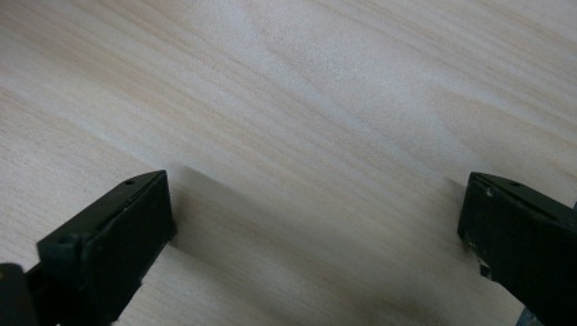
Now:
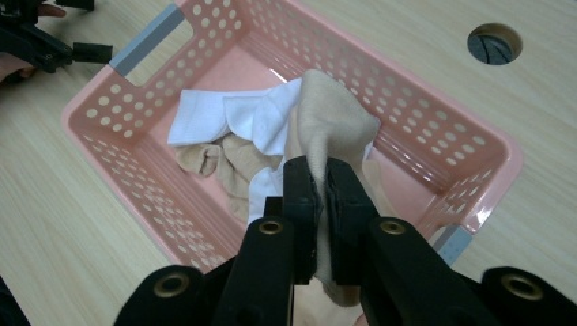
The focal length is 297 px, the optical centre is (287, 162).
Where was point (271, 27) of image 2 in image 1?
out of view
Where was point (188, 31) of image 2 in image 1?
out of view
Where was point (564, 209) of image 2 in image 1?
out of view
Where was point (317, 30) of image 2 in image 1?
out of view
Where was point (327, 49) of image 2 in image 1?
out of view
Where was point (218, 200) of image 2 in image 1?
out of view
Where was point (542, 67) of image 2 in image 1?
out of view
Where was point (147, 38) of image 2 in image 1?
out of view
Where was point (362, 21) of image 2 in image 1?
out of view
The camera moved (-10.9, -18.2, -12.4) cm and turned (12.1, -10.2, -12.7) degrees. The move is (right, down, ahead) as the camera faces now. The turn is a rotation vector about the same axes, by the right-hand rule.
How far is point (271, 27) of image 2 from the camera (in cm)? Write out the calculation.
In image 1: out of view, so can't triangulate
Depth by eye ≈ 30.1 cm
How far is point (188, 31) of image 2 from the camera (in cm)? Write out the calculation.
In image 1: out of view, so can't triangulate
Depth by eye ≈ 36.3 cm
